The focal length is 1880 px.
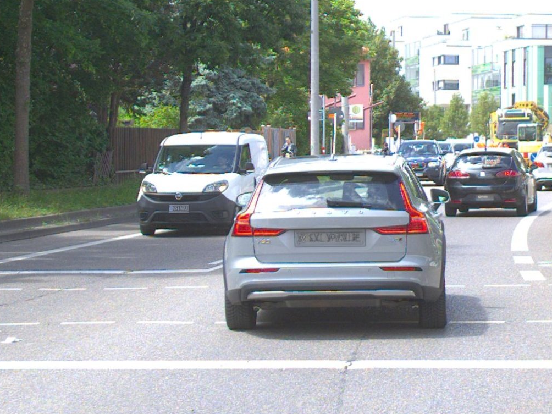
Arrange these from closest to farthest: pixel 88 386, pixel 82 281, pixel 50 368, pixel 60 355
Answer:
pixel 88 386, pixel 50 368, pixel 60 355, pixel 82 281

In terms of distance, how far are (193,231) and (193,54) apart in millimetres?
16863

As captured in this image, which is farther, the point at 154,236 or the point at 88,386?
the point at 154,236

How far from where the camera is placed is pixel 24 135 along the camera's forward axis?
46647 mm

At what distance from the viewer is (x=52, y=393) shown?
12.0 metres

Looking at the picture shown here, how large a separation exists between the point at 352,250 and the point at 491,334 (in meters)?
1.52

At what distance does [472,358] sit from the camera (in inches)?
542

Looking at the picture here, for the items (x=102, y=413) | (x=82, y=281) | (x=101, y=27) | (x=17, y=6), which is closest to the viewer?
(x=102, y=413)

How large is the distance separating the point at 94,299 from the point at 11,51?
28159mm

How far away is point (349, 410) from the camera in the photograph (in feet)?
36.4

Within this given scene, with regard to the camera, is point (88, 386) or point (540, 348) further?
point (540, 348)

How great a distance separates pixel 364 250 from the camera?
1482 centimetres

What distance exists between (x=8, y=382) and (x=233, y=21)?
36.4 metres

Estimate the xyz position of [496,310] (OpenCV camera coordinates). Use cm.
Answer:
(207, 96, 1767)

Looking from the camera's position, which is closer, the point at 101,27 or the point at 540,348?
the point at 540,348

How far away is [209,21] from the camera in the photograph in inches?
1959

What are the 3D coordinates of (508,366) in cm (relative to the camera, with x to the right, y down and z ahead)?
(163, 111, 1315)

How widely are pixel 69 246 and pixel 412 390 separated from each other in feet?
57.8

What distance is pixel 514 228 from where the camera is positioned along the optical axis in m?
33.3

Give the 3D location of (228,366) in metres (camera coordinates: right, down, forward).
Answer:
(-0.34, 1.12, 13.33)

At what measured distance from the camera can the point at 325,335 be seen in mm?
15580

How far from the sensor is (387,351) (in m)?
14.4

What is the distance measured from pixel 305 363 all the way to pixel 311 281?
1332 mm
